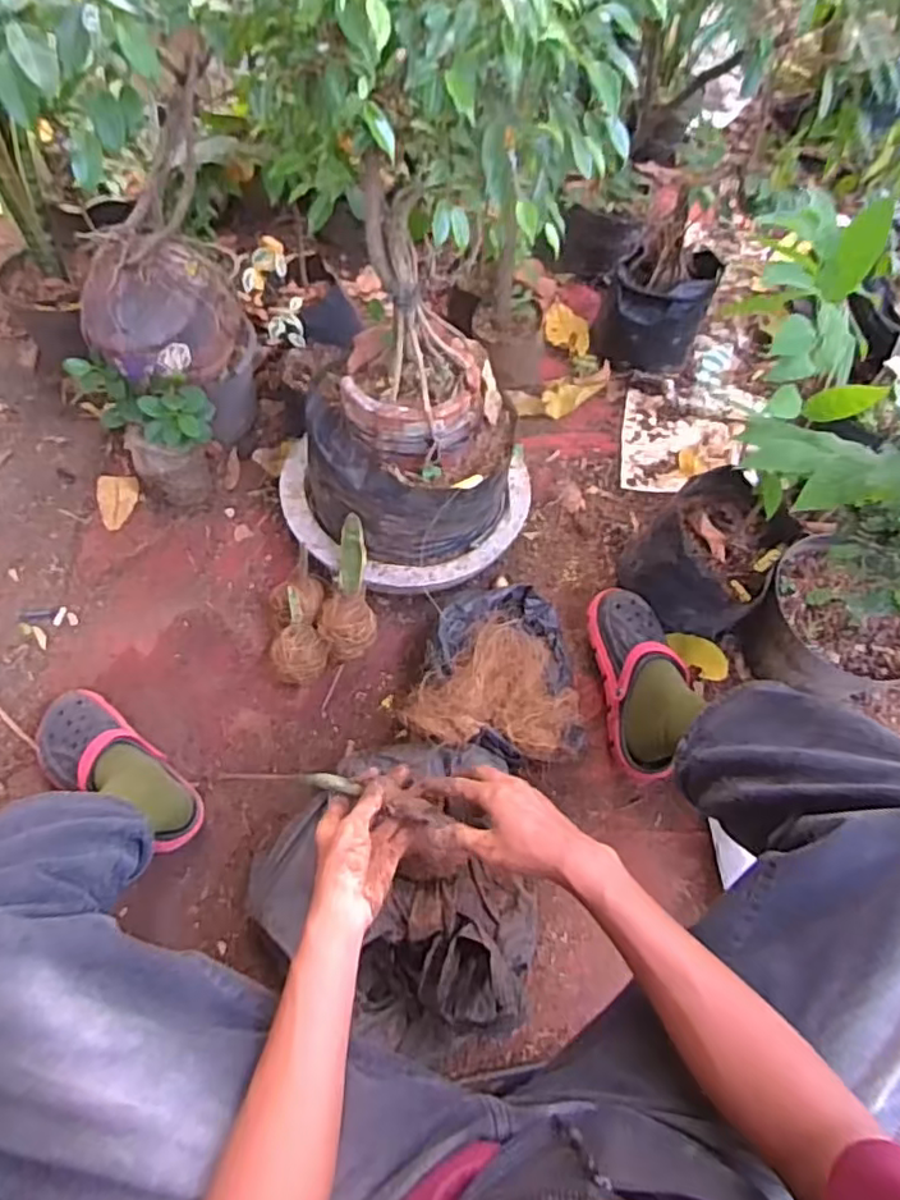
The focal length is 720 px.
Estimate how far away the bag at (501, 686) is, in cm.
94.5
